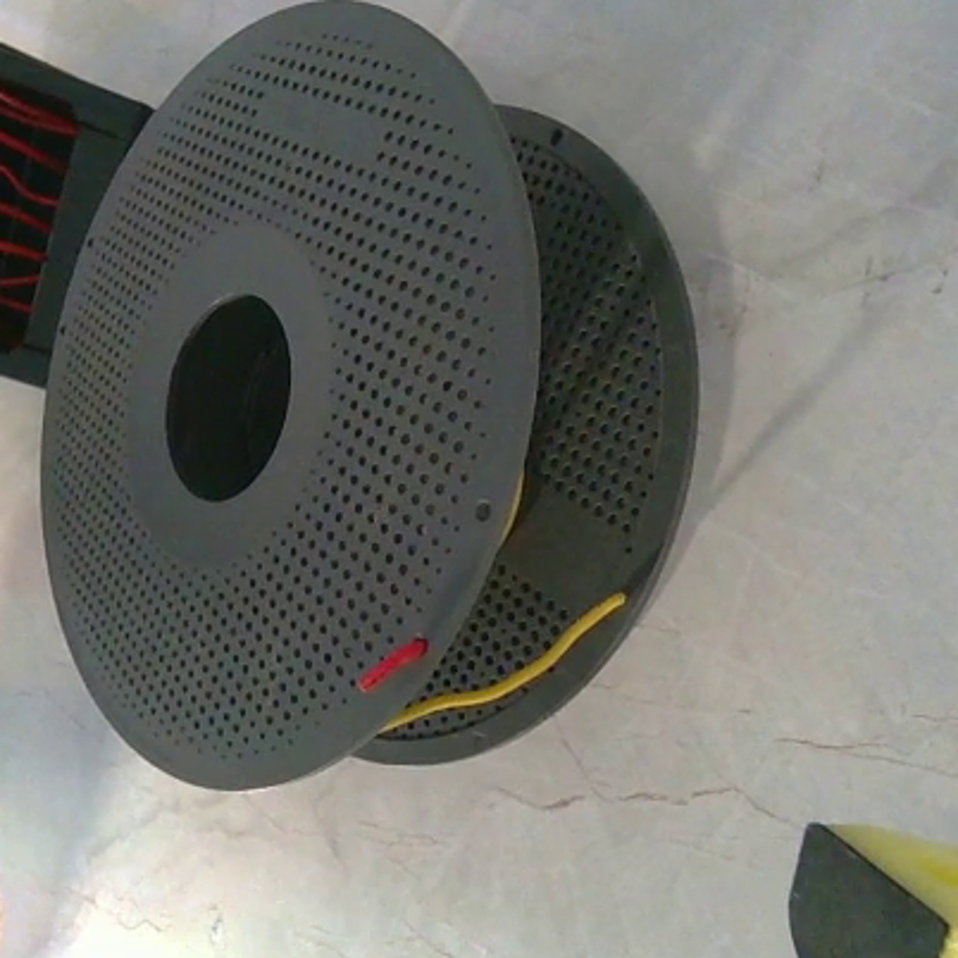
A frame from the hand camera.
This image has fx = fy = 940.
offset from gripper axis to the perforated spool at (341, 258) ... left 1.1 centimetres and up 3.2 centimetres
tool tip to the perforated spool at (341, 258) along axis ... 15.3 centimetres
